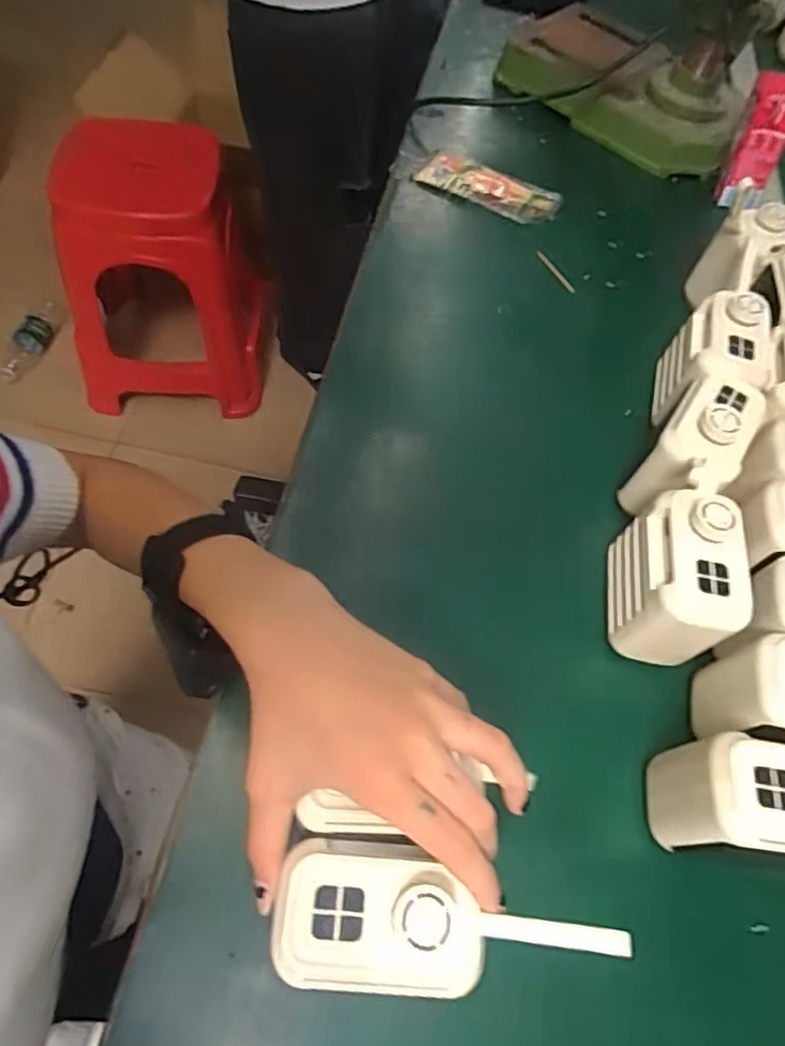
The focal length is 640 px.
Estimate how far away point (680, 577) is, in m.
0.373
